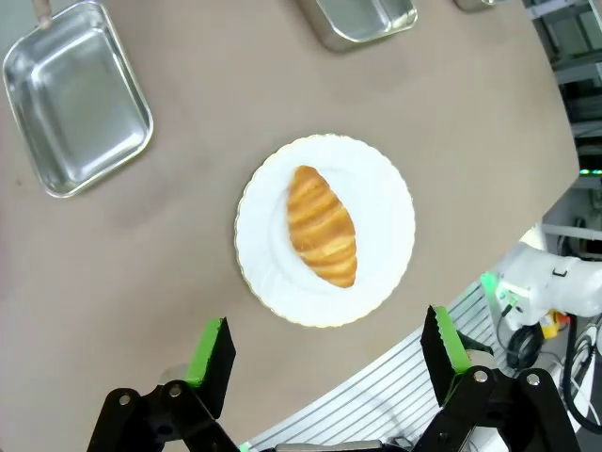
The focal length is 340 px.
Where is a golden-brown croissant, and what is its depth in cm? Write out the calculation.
Position in the image: (322, 227)
Opposite edges: (317, 171), (324, 279)
Size in the image = sqrt((324 - 317)^2 + (279 - 171)^2) = 108 px
Physical size ≈ 12.0 cm
Distance from the camera = focal length * physical size / size in the image = 340 * 12.0 / 108 = 37.8 cm
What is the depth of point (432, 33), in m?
0.416
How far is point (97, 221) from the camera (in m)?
0.321
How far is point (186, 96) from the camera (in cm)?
33.6
